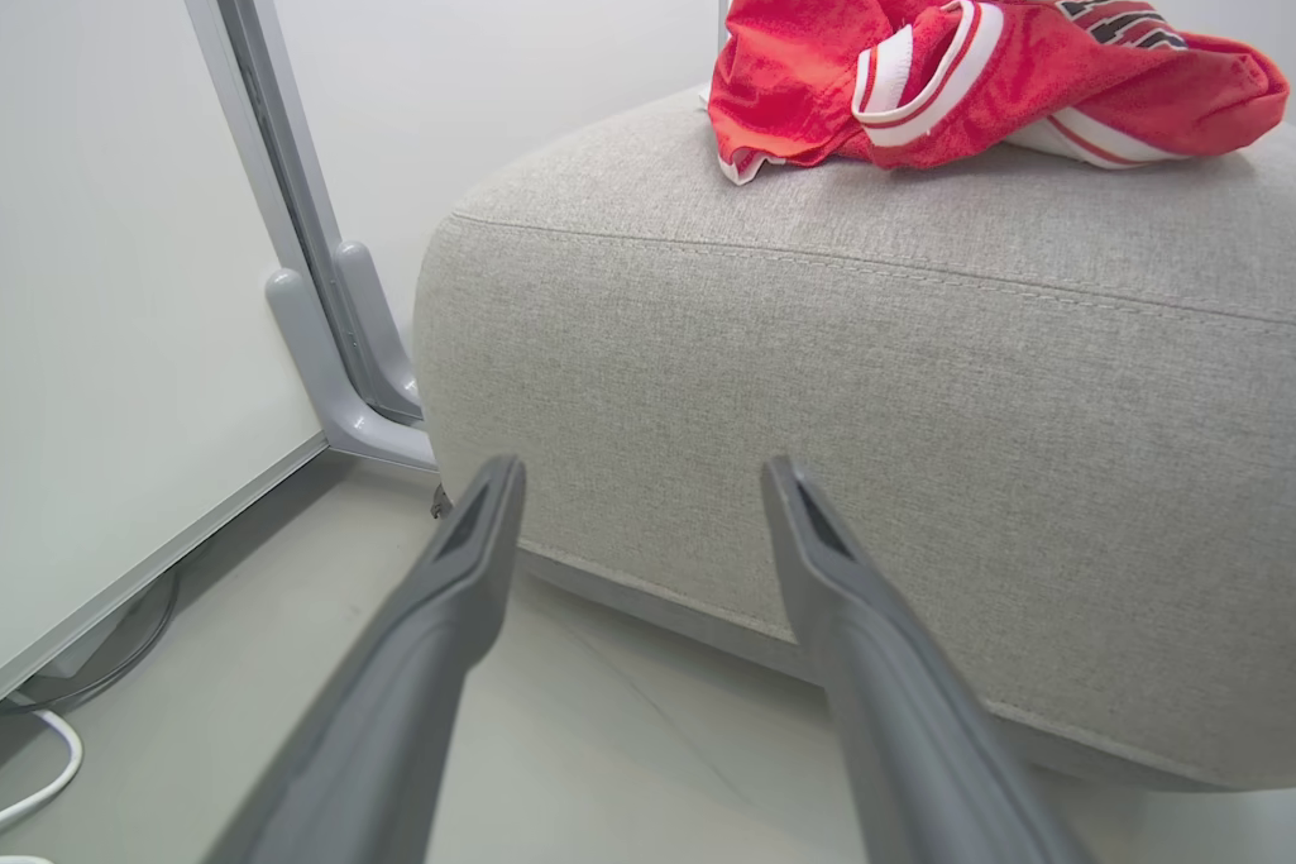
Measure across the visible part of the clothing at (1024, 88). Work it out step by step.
Real size ≈ 25.8 cm
Opposite edges: (712, 88), (1287, 88)
Apparent size = 1287 − 712 = 575 px
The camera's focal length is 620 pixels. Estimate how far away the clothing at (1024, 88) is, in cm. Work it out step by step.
Depth = focal length × real size / apparent size = 620 × 25.8 / 575 = 27.8 cm
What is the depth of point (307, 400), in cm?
60.7
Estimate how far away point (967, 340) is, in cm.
24.5
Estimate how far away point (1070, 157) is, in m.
0.28
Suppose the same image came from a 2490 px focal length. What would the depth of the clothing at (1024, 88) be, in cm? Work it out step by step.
Depth = focal length × real size / apparent size = 2490 × 25.8 / 575 = 111.7 cm
